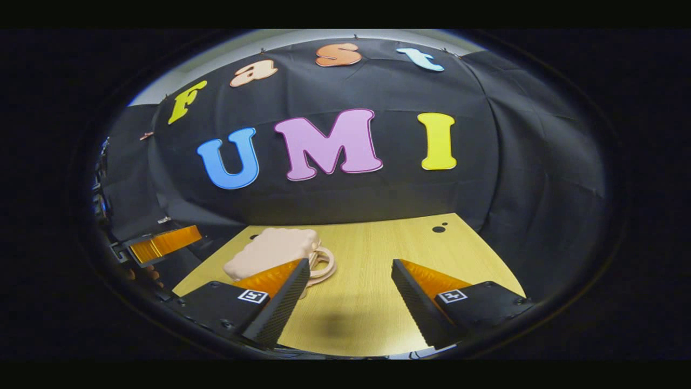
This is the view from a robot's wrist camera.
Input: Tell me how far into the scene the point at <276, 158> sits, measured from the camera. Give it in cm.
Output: 63.1 cm
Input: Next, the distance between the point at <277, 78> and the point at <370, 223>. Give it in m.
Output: 0.846 m
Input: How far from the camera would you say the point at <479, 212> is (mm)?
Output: 714 mm
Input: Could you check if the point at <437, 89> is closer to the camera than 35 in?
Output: yep
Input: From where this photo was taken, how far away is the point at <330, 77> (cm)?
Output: 50.5 cm
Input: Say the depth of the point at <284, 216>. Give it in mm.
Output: 749 mm
